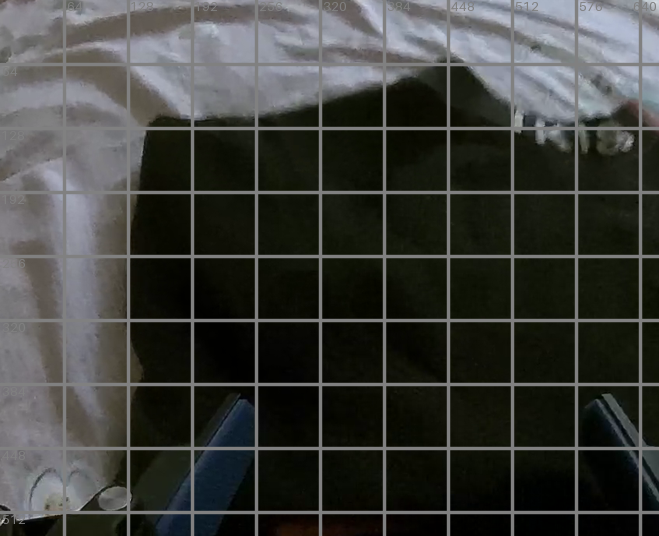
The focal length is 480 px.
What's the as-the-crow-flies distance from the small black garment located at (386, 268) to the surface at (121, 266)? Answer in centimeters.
About 9.9 cm
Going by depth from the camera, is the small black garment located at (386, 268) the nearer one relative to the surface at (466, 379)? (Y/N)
N
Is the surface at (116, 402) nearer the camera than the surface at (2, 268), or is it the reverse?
The surface at (116, 402)
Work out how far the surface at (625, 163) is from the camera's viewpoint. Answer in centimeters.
About 22.7 cm
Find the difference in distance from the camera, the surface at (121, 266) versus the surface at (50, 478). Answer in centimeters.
About 4.9 cm
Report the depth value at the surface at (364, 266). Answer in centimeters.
About 15.7 cm
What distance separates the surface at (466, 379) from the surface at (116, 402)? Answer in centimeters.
About 10.9 cm
